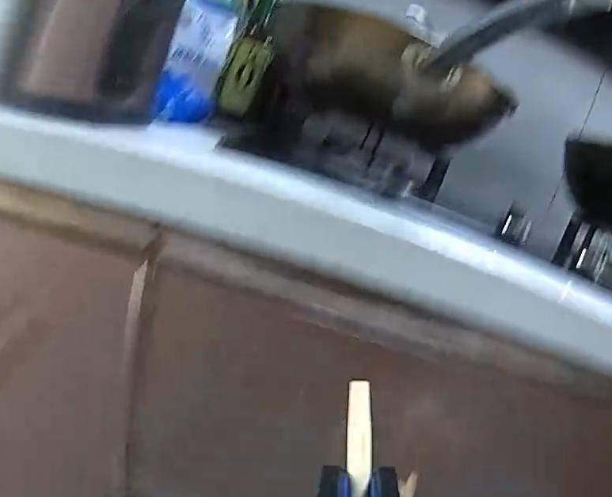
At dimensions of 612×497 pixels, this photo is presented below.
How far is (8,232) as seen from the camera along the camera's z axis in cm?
34.8

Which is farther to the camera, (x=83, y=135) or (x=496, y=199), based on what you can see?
(x=496, y=199)

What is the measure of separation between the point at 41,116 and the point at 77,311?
16.5 centimetres

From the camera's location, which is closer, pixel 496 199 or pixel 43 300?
pixel 43 300

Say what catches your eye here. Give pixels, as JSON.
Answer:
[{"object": "pale wooden chopstick", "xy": [359, 421]}]

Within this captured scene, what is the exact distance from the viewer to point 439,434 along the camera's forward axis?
0.382m

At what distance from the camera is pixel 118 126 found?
39.2cm

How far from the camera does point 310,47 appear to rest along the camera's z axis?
50.4cm

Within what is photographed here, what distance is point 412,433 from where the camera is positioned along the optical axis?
0.382 meters

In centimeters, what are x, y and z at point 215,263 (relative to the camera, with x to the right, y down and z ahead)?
(-6.5, 1.0, 34.8)

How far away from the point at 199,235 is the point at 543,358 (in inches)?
11.27

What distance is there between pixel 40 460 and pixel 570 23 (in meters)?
1.041

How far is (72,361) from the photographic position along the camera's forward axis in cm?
37.8

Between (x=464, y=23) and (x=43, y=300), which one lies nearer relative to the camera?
(x=43, y=300)

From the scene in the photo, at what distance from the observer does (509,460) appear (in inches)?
15.28

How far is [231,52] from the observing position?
74.5 centimetres

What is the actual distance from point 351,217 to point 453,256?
0.077 meters

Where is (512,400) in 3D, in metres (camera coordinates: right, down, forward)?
(0.174, 0.123, 0.368)
